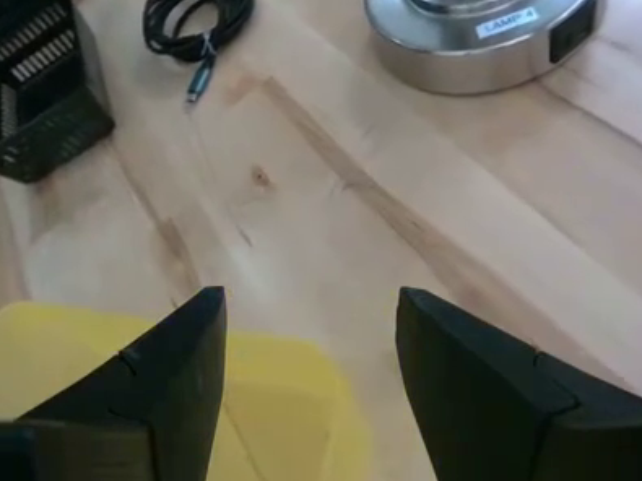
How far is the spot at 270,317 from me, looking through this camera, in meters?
approximately 0.276 m
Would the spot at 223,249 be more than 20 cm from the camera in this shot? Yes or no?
yes
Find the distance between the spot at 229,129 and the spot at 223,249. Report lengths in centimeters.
approximately 9.0 cm
